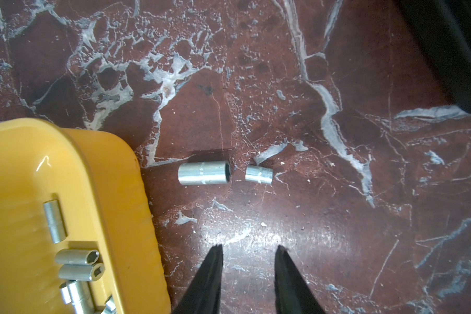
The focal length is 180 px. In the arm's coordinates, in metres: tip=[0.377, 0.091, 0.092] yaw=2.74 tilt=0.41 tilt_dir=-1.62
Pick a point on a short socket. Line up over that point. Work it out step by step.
Short socket: pixel (259, 175)
Spot straight below the gripper: (259, 202)
Error right in the image ≈ 0.000 m
Error up in the image ≈ 0.028 m
Image right, in the arm's axes = (cos(yaw), sin(yaw)) = (cos(2.74), sin(2.74)) = (-0.920, 0.391)
Image up, in the arm's axes = (-sin(yaw), cos(yaw)) = (-0.391, -0.920)
Move = error right × image right + error up × image up = 0.000 × (-0.920, 0.391) + 0.028 × (-0.391, -0.920) = (-0.011, -0.026) m
Target = tip + move = (0.377, 0.091) + (-0.011, -0.026) = (0.366, 0.065) m
Distance to move = √((-0.011)² + (-0.026)²) = 0.028 m
Lined up before moving (within 0.02 m)? 0.028 ≥ 0.02, so no
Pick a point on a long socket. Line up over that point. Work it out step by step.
Long socket: pixel (204, 173)
Spot straight below the gripper: (259, 202)
Error right in the image ≈ -0.050 m
Error up in the image ≈ 0.030 m
Image right, in the arm's axes = (cos(yaw), sin(yaw)) = (cos(2.74), sin(2.74)) = (-0.920, 0.391)
Image up, in the arm's axes = (-sin(yaw), cos(yaw)) = (-0.391, -0.920)
Move = error right × image right + error up × image up = -0.050 × (-0.920, 0.391) + 0.030 × (-0.391, -0.920) = (0.034, -0.047) m
Target = tip + move = (0.377, 0.091) + (0.034, -0.047) = (0.411, 0.044) m
Distance to move = √(0.034² + (-0.047)²) = 0.058 m
Lined up before moving (within 0.02 m)? 0.058 ≥ 0.02, so no
